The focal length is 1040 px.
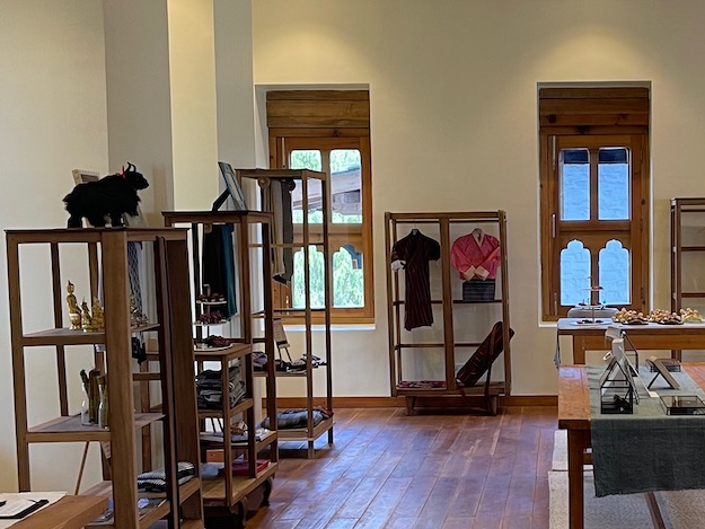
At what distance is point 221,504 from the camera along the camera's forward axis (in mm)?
5309

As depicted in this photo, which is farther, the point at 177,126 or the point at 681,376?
the point at 177,126

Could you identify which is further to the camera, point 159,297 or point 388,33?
point 388,33

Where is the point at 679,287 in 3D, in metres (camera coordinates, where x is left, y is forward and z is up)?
(-2.71, 8.37, -0.18)

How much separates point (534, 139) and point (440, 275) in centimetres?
139

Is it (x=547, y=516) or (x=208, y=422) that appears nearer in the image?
(x=547, y=516)

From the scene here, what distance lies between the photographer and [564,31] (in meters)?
8.62

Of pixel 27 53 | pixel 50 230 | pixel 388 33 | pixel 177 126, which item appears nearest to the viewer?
pixel 50 230

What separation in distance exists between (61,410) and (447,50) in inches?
199

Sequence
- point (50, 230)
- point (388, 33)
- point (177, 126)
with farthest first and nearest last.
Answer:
point (388, 33), point (177, 126), point (50, 230)

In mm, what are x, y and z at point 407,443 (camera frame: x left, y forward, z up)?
(-397, 7389, -1269)

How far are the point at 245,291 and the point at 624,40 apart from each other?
4.40 meters

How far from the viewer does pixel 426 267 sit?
8.77 m

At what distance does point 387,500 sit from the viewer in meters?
5.80

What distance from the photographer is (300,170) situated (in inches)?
277

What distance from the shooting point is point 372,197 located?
9.07 m

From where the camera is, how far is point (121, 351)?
158 inches

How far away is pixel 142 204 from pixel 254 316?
1.45 metres

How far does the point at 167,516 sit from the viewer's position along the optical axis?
15.1 feet

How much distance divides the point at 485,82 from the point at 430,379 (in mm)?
2557

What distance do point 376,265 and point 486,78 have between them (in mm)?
1843

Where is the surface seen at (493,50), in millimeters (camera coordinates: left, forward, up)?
(-1184, 8727, 1787)

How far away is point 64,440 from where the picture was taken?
4159 mm
